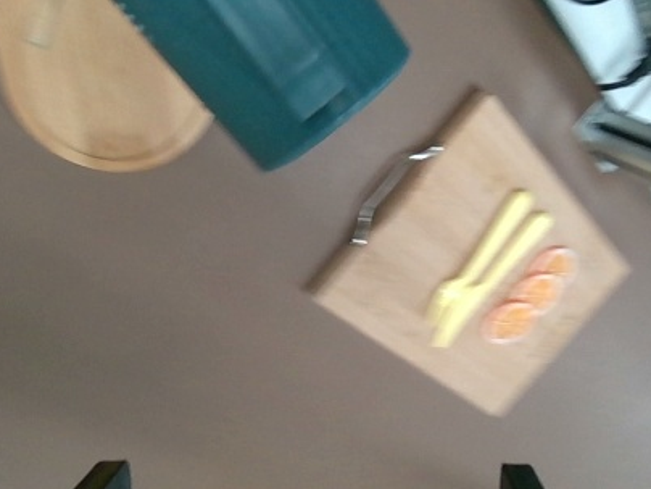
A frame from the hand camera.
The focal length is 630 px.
Query: Would you say the surface at 8,321 is behind the surface at 2,70, depth-wise, from the camera's view?
Result: yes
Query: Depth to the surface at 245,16, please. I need it in millimeters. A rough figure will do.
Result: 202 mm
Query: What's the 3D distance the surface at 8,321 to the surface at 534,175, in millimeters? A rough figure will do.
Result: 477 mm
Query: Depth estimate for the surface at 323,247, please. I need it in millimeters. A rough figure will do.
Result: 562 mm
Query: Compute the depth of the surface at 534,175 in camera coordinates. I need it in millimeters. A rough figure will do.
Result: 605 mm
Query: What distance separates the surface at 342,362 from the surface at 245,16, in millimeters? A rough figure will do.
Result: 470 mm
Query: What's the spatial distance between the surface at 2,70 and the surface at 609,472, in millimeters? A rough figure will do.
Result: 976 mm
